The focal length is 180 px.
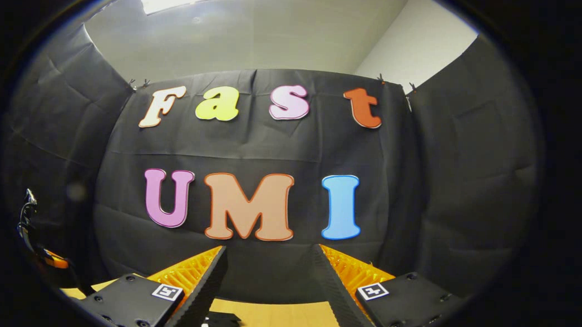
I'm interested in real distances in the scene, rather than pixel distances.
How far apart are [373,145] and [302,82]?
51.4 cm

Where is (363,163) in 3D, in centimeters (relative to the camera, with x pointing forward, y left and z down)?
(76.5, -32.0, -0.5)

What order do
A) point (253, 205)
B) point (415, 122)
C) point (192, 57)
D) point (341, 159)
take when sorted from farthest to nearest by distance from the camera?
point (192, 57), point (415, 122), point (341, 159), point (253, 205)

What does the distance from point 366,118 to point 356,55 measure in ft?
5.523

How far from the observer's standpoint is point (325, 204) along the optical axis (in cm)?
69.1

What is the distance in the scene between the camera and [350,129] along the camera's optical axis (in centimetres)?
80.9

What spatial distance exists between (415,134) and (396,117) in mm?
168

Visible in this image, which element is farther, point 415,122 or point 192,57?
point 192,57

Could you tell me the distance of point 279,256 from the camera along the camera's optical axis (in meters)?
0.603

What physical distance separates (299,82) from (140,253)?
4.122 feet

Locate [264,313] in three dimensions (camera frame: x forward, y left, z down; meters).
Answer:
(0.449, 0.074, 0.627)

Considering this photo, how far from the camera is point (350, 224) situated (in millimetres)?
669

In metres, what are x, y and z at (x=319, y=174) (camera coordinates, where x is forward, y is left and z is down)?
(0.733, -0.117, 0.047)

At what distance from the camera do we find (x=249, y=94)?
0.859 meters

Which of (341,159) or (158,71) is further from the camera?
(158,71)

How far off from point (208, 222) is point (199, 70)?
2221 millimetres

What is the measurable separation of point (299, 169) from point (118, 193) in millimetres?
889

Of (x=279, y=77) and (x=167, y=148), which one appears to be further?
(x=279, y=77)

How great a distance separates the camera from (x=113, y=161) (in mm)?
615

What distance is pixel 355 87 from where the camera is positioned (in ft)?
2.991

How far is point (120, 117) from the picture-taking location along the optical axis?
726 millimetres

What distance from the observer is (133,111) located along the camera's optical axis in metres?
0.752

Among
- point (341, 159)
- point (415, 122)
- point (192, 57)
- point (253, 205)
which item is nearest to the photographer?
point (253, 205)
